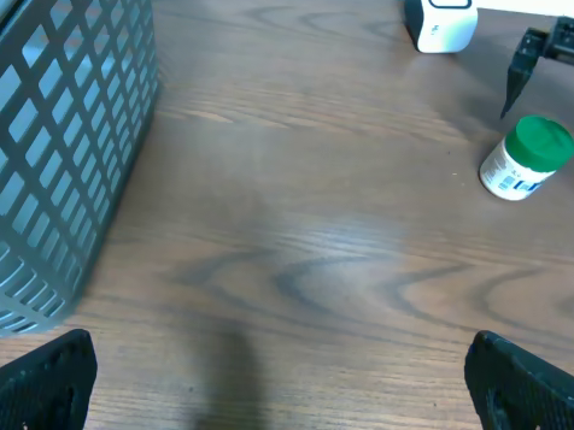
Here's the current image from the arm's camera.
How far must I translate sideways so my jaws align with the jar?
Answer: Right by 10.7 inches.
The jar — how far ahead of the fingertips along the approach axis?
Answer: 13.4 inches.
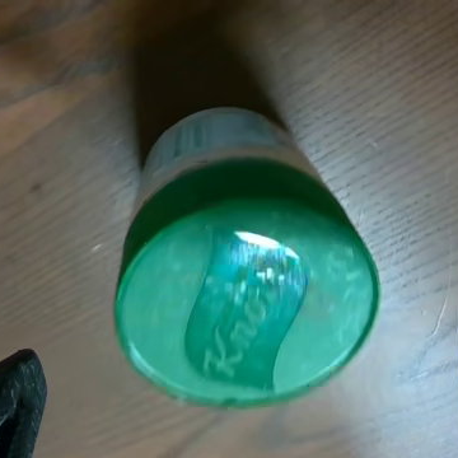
The green lid seen at x=247, y=293 — how far ahead of the fingertips along the approach axis?
Answer: 0.4 inches.
